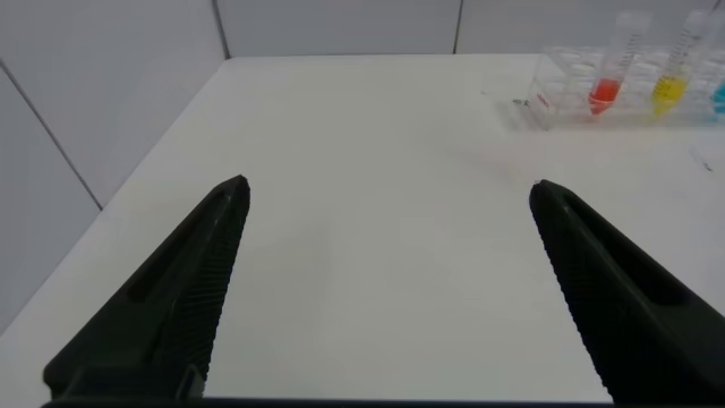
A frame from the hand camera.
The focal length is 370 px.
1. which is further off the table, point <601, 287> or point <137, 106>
point <601, 287>
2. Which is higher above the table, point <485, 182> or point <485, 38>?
point <485, 38>
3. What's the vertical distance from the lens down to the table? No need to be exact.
roughly 24 centimeters
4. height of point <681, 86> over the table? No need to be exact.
roughly 5 centimeters
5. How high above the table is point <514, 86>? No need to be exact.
roughly 0 centimeters
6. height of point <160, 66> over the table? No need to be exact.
roughly 6 centimeters
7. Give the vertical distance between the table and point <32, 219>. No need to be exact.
roughly 4 centimeters
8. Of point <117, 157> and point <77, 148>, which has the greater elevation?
point <77, 148>
